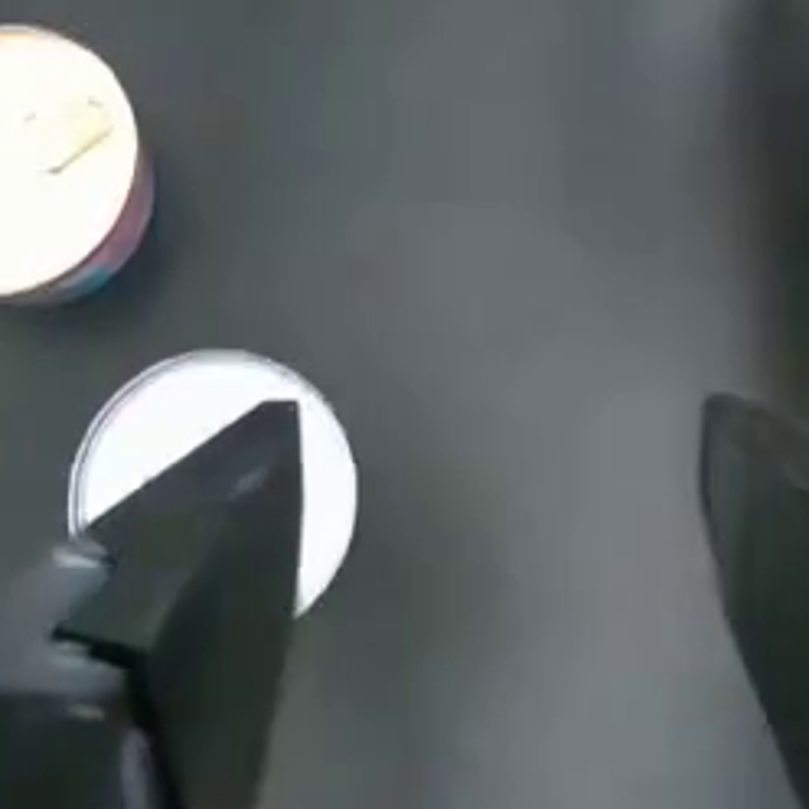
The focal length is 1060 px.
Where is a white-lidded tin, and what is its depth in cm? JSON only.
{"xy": [4, 184], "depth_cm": 32.6}
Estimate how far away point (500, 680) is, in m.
0.34
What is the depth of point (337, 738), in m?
0.33
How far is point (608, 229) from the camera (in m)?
0.37
